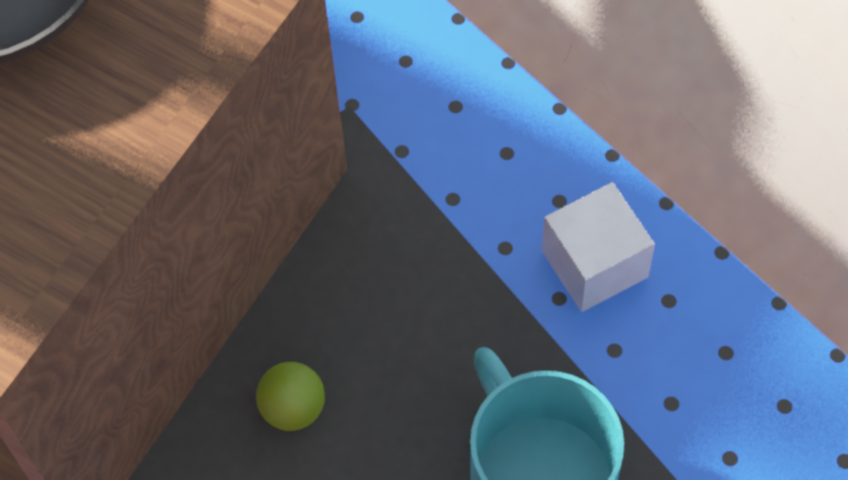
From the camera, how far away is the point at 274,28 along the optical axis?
103.9 cm

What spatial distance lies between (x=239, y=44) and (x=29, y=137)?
4.92 inches

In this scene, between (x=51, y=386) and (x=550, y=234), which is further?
(x=550, y=234)

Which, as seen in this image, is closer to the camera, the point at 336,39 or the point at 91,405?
the point at 91,405

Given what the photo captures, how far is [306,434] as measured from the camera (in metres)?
1.188

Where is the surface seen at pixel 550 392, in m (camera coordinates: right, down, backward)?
(0.077, 0.093, -1.144)

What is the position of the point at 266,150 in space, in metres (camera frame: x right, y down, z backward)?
(-0.094, -0.053, -1.115)

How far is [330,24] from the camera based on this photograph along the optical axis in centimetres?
132.2

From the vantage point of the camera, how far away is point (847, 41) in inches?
51.23

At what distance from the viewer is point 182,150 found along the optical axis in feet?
3.303

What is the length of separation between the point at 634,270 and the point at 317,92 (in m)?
0.236

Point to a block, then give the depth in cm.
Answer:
(597,246), 118.5 cm

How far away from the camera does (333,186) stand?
1261mm

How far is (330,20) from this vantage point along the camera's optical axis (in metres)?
1.323

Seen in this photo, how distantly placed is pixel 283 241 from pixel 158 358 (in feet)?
0.460

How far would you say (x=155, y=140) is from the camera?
1.010 meters

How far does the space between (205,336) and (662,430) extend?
29.4 cm

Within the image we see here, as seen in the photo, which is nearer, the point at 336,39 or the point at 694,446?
the point at 694,446
